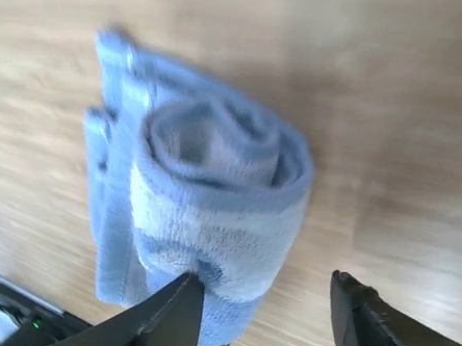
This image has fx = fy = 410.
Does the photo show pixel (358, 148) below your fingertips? no
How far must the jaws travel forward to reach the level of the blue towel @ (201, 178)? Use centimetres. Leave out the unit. 0.9
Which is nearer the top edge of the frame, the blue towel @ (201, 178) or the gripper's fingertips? the blue towel @ (201, 178)
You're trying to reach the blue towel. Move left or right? left
